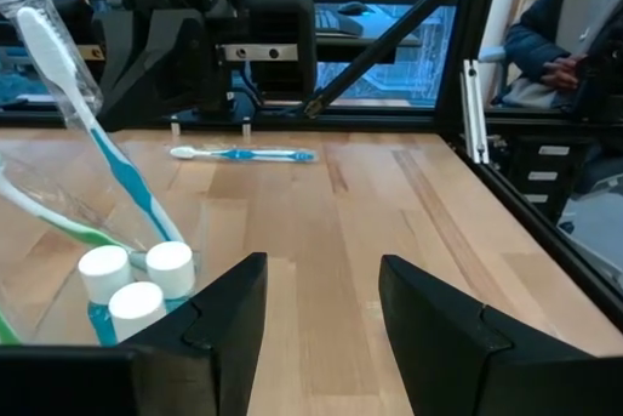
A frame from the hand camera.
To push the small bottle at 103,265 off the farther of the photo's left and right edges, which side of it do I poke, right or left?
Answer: Left.
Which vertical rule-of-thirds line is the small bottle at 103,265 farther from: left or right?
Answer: Right.
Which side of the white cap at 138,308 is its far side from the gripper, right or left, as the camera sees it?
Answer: Left.
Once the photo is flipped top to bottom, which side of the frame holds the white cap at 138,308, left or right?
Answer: Left.
